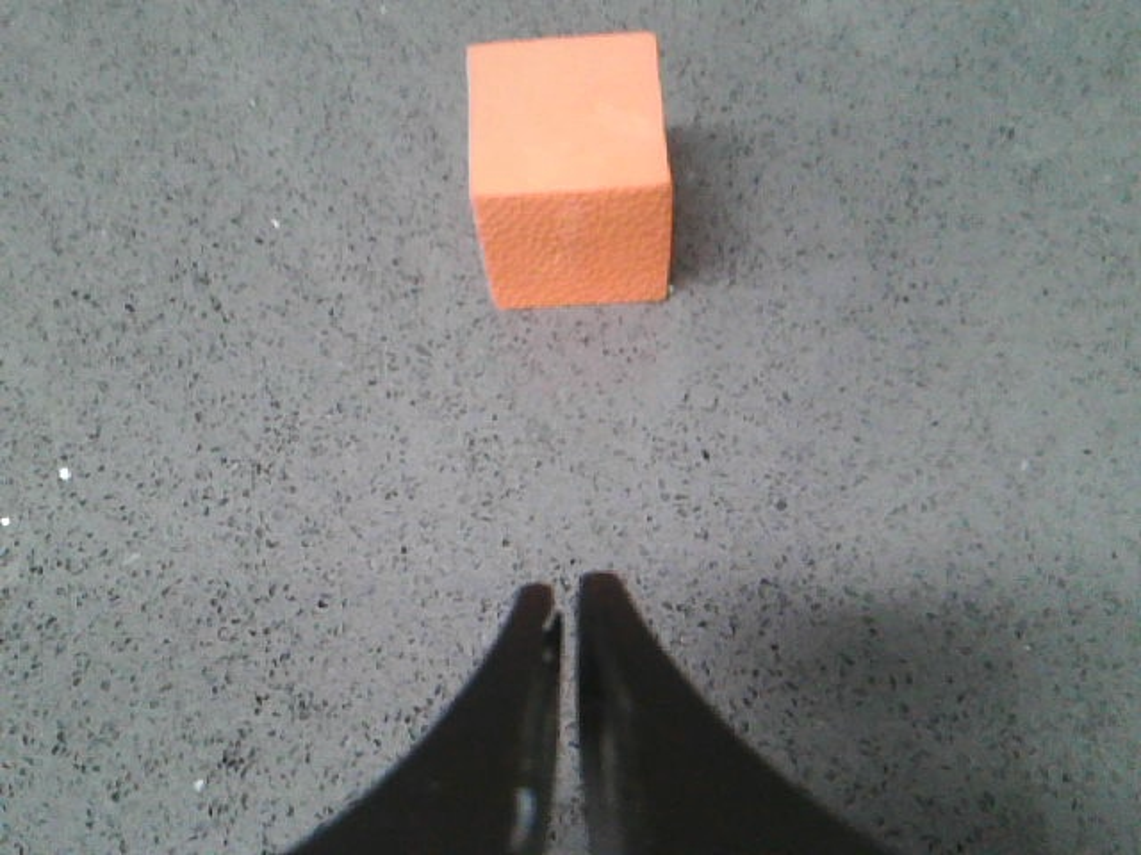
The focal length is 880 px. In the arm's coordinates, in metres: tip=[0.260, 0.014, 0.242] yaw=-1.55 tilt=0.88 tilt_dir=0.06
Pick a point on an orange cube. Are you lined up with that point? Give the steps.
Orange cube: pixel (573, 186)
Going straight down, the gripper lands at: (617, 780)
Offset right in the picture ≈ -0.004 m
Offset up in the picture ≈ 0.148 m
Picture right, in the arm's axes = (cos(yaw), sin(yaw)) = (cos(-1.55), sin(-1.55)) = (0.021, -1.000)
Picture up, in the arm's axes = (-sin(yaw), cos(yaw)) = (1.000, 0.021)
Move = offset right × picture right + offset up × picture up = -0.004 × (0.021, -1.000) + 0.148 × (1.000, 0.021) = (0.148, 0.007) m
New position = tip + move = (0.260, 0.014) + (0.148, 0.007) = (0.408, 0.021) m
Length of the move = √(0.148² + 0.007²) = 0.148 m
Lined up (within 0.02 m)? 0.148 ≥ 0.02, so no
